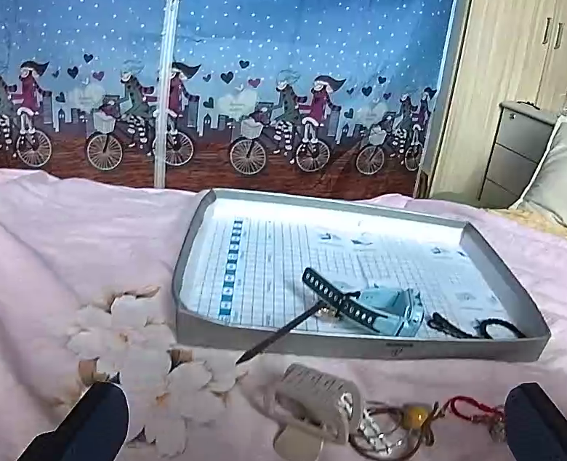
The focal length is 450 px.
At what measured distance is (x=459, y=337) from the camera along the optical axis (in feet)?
1.306

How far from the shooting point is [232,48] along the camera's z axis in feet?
3.295

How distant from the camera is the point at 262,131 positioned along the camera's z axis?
3.665ft

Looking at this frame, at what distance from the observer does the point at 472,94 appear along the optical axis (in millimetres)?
1284

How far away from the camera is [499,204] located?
4.443 feet

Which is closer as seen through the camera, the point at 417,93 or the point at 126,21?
the point at 126,21

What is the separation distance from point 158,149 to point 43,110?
0.318m

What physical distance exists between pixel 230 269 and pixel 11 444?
0.279m

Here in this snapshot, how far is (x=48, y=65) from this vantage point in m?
0.918

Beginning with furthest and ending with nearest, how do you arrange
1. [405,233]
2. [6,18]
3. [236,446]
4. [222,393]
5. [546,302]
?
[6,18] > [405,233] > [546,302] > [222,393] > [236,446]

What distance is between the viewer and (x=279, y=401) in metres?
0.306

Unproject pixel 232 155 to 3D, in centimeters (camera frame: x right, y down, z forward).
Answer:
(-13.0, -19.1, 113.2)

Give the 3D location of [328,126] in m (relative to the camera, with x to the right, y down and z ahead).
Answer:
(0.118, -0.274, 1.153)

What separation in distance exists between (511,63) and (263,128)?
2.800ft

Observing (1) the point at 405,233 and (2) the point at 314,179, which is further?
(2) the point at 314,179

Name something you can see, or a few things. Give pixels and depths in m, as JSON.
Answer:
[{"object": "dark strap", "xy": [339, 299], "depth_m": 0.372}, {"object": "shallow grey tray", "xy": [517, 291], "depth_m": 0.446}, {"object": "thin dark stick", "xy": [280, 339], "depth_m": 0.347}, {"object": "yellow bead", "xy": [415, 413], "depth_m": 0.293}]

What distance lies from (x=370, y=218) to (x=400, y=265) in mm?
92

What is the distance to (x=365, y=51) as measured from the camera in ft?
3.540
